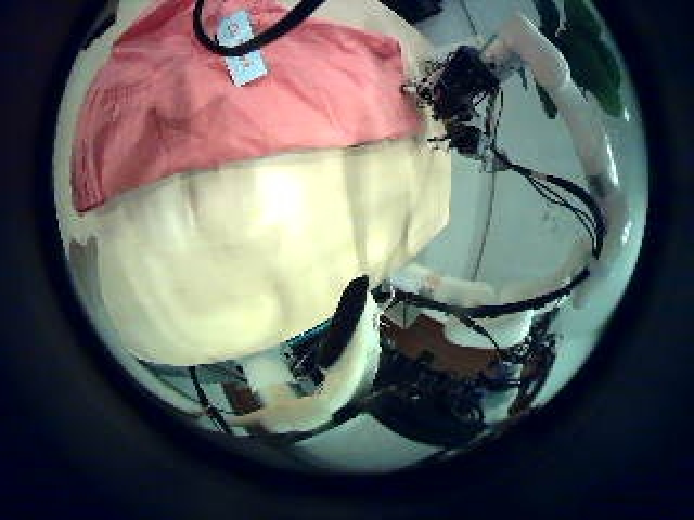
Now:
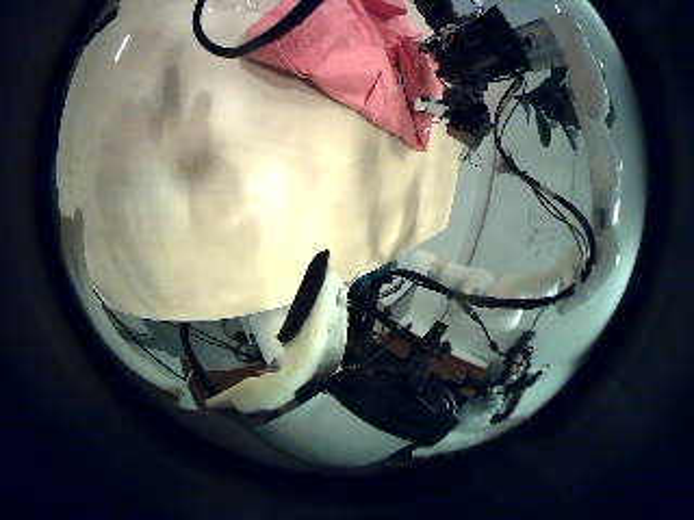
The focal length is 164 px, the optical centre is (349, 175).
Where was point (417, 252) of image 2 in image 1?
[411, 266]
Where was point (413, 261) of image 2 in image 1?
[405, 279]
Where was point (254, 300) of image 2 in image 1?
[231, 349]
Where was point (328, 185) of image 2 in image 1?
[248, 259]
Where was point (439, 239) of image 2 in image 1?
[447, 225]
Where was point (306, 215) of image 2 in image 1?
[239, 289]
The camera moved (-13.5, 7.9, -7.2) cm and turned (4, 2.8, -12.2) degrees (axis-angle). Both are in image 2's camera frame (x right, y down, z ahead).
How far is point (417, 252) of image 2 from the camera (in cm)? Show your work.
Match in image 1: (411, 266)
Lens distortion: too large to triangulate
Depth by eye: about 48.9 cm
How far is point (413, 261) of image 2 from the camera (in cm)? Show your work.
Match in image 1: (405, 279)
Lens distortion: too large to triangulate
Depth by eye: about 46.9 cm
